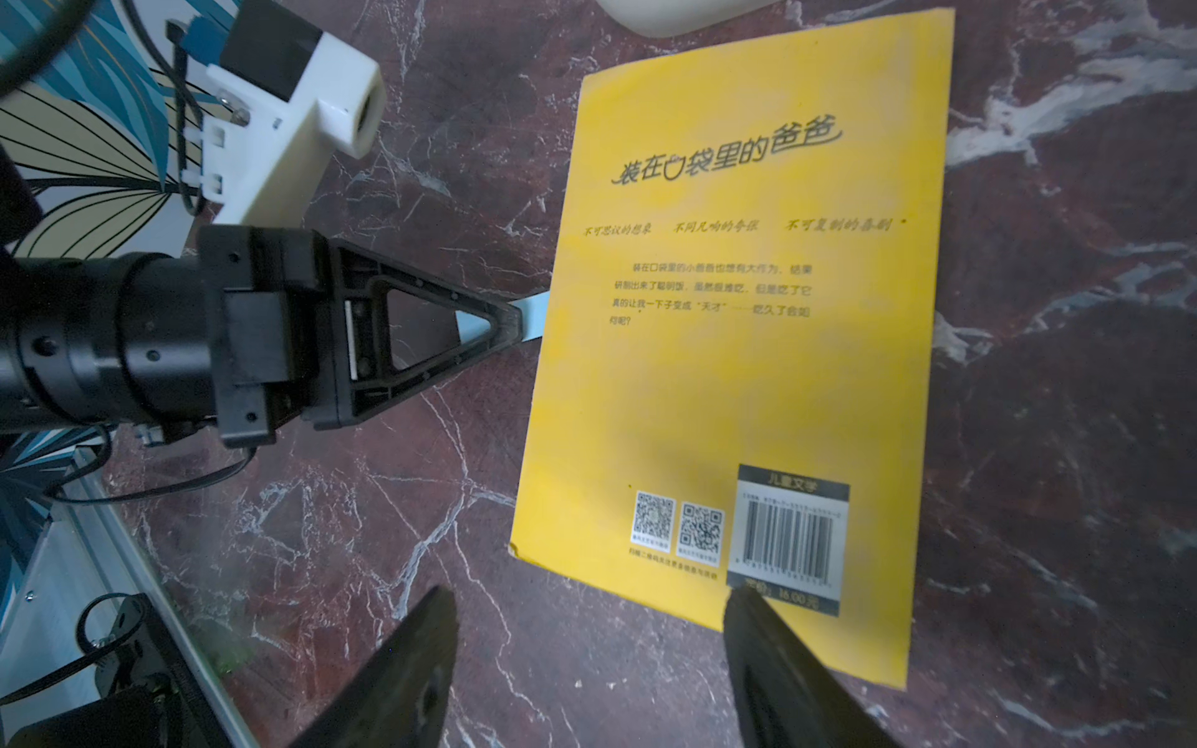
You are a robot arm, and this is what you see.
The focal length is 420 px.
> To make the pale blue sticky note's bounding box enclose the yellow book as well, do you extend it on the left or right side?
right
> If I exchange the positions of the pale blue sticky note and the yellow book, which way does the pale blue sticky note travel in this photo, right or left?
right
